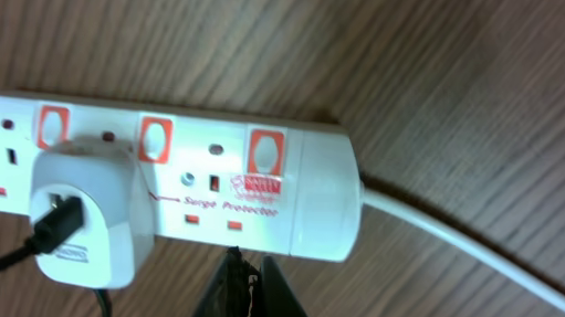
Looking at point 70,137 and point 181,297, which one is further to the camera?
point 181,297

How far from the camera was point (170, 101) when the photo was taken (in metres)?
0.185

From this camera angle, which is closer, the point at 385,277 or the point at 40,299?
the point at 385,277

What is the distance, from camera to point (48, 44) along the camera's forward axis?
0.180 meters

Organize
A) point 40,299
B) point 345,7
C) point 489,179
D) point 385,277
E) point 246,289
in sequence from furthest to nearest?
point 40,299, point 385,277, point 489,179, point 345,7, point 246,289

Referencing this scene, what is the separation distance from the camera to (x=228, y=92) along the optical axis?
18.2 cm

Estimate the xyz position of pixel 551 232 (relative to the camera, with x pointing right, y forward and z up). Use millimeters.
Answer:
(141, 199, -39)

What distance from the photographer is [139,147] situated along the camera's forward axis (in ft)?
0.552

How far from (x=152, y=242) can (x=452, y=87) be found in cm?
16.7

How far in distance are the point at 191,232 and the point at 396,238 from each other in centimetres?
11.2

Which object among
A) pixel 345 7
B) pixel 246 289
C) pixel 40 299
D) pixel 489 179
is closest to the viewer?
pixel 246 289

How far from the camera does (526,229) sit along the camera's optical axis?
19.9cm

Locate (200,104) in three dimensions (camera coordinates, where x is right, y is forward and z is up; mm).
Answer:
(-43, 185, 28)

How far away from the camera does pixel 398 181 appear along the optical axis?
0.633ft

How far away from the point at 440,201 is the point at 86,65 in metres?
0.201

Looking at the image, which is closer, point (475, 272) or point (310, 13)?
point (310, 13)

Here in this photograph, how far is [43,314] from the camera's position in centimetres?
24.6

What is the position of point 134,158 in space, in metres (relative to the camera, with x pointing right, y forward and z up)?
(-0.071, 0.168, 0.000)

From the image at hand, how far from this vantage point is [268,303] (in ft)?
0.226

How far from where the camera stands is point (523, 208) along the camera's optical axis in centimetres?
19.6

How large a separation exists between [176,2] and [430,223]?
170 mm

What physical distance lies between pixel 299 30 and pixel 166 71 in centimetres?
7.1

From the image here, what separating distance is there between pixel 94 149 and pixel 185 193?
0.153 feet
